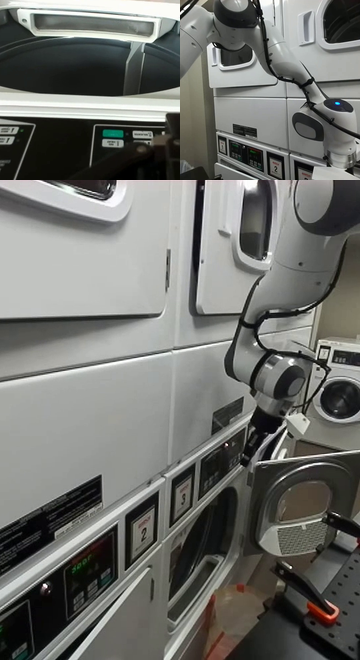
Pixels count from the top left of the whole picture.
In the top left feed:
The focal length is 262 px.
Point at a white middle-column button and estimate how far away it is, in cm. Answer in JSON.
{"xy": [142, 134], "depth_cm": 30.5}
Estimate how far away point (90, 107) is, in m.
0.339
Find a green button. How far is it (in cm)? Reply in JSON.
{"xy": [113, 133], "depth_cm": 30.2}
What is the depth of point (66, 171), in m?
0.256
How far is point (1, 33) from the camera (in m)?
0.736
